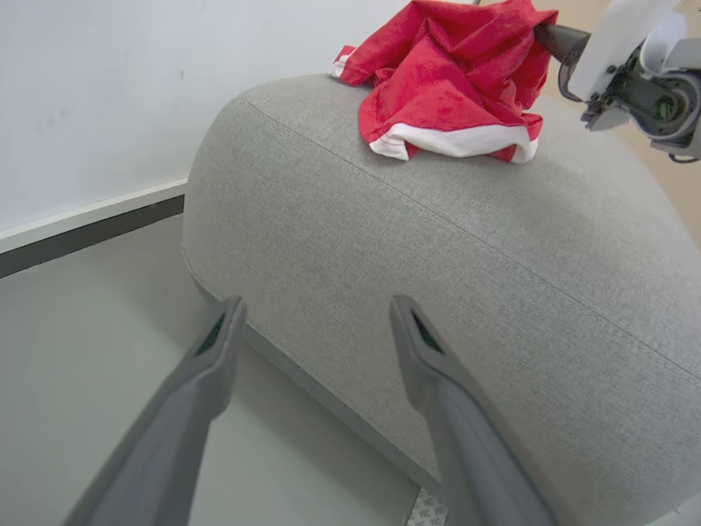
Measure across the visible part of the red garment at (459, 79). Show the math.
True span ≈ 20.0 cm
Opposite edges: (333, 76), (543, 81)
Span in the image = √((543 − 333)² + (81 − 76)²) = 210 px
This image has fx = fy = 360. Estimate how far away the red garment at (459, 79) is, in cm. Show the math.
Distance from the camera = focal length × true span / span in the image = 360 × 20.0 / 210 = 34.3 cm
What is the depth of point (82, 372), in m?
0.430
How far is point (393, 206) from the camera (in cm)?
28.7
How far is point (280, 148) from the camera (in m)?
0.321
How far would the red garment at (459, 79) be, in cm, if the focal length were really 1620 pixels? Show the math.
Distance from the camera = focal length × true span / span in the image = 1620 × 20.0 / 210 = 154.3 cm
